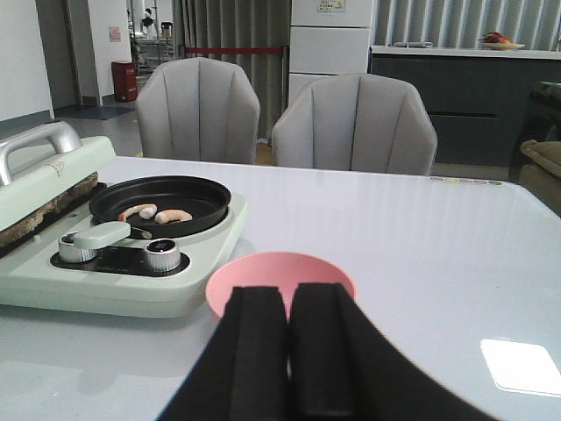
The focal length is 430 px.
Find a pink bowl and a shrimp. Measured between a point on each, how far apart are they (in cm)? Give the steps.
Pink bowl: pixel (283, 269), depth ≈ 42.5 cm
Shrimp: pixel (164, 217), depth ≈ 50.5 cm
Offset in the image plane ≈ 14.7 cm
Depth offset = 50.5 - 42.5 = 8.0 cm
Straight-line distance = √(offset in the image plane² + depth offset²) = √(14.7² + 8.0²) = 16.7 cm
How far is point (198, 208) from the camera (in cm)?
55.7
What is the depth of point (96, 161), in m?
0.547
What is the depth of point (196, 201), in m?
0.579
